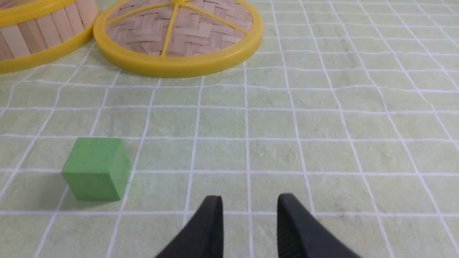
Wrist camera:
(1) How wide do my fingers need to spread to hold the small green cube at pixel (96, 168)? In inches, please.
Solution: around 2.0 in
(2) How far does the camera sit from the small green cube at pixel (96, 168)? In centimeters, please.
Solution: around 23.0 cm
